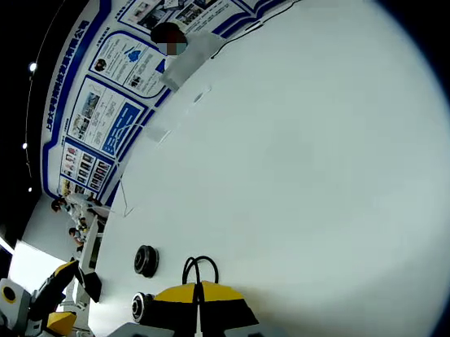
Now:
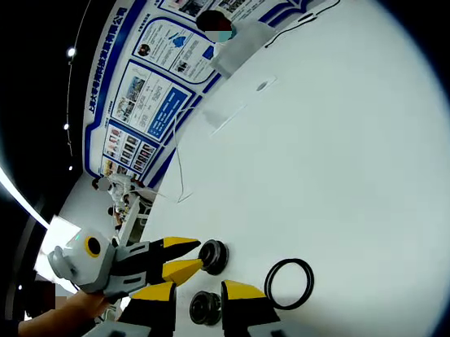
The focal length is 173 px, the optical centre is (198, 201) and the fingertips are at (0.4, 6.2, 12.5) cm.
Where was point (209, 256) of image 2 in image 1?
[140, 259]
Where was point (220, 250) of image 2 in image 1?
[149, 253]
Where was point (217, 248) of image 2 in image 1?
[146, 252]
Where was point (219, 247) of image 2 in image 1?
[148, 251]
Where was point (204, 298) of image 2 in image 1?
[139, 298]
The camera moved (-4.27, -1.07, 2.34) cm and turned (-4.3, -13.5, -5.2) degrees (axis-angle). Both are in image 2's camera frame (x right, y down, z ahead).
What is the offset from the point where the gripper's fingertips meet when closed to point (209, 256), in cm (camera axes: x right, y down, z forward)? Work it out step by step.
Match in image 1: (140, 259)
Lens distortion: too large to triangulate
Depth: about 20.0 cm
Right of the camera = (x - centre x) * depth / focal length = (209 - 198) * 20.0 / 173 = 1.3 cm
Down from the camera = (y - centre y) * depth / focal length = (256 - 201) * 20.0 / 173 = 6.4 cm
Offset = (right, down, depth) - fingertips = (1.3, 6.4, 20.0) - (0.4, 6.2, 12.5) = (0.9, 0.2, 7.5) cm
Between the fingers? no
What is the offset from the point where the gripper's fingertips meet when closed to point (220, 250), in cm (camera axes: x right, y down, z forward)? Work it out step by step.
Match in image 1: (149, 253)
Lens distortion: too large to triangulate
Depth: about 19.6 cm
Right of the camera = (x - centre x) * depth / focal length = (220 - 198) * 19.6 / 173 = 2.5 cm
Down from the camera = (y - centre y) * depth / focal length = (250 - 201) * 19.6 / 173 = 5.6 cm
Offset = (right, down, depth) - fingertips = (2.5, 5.6, 19.6) - (0.4, 6.2, 12.5) = (2.1, -0.6, 7.1) cm
Between the fingers? no
